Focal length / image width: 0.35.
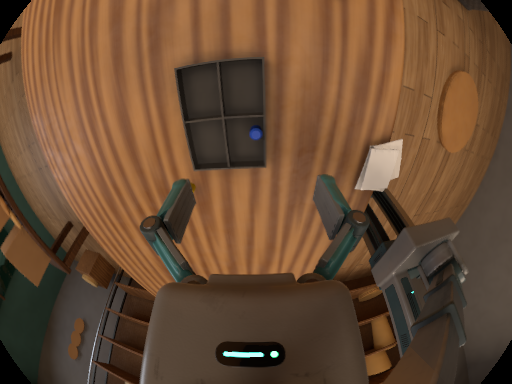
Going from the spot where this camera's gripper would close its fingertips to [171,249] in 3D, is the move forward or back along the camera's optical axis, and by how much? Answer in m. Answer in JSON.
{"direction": "back", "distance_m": 0.058}

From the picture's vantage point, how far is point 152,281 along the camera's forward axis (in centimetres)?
71.1

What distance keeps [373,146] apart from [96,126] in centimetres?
57.6

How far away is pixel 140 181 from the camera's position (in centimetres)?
34.5

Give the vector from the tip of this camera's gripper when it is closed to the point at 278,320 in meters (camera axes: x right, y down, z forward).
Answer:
(0.009, 0.040, -0.094)

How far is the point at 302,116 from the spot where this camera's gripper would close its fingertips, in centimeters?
19.8

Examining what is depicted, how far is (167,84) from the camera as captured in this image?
0.228 m

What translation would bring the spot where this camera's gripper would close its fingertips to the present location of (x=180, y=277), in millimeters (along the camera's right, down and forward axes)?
(-34, 44, -63)

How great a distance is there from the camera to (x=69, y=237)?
200.8 centimetres

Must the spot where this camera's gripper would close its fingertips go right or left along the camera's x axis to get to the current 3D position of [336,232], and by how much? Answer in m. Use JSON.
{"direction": "right", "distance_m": 0.053}

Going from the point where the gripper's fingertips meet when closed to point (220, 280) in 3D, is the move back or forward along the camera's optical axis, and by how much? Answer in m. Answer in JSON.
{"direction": "back", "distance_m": 0.078}

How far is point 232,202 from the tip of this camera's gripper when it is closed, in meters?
0.253

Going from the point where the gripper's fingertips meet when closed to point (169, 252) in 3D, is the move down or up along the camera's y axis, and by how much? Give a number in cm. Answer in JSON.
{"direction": "down", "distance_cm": 3.3}

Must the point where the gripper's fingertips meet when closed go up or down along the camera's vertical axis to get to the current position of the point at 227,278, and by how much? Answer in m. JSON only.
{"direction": "down", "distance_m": 0.034}

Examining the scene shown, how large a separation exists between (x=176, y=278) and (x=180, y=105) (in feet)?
0.812

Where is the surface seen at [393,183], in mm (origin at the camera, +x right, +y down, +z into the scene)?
(1275, -79, 1307)

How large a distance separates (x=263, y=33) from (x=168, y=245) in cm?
28.5

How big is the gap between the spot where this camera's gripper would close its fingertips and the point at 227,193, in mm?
239

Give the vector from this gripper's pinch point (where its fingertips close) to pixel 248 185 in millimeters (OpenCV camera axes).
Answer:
(-13, -10, 220)

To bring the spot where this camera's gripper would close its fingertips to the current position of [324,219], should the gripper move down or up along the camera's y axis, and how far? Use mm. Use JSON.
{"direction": "down", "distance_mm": 22}
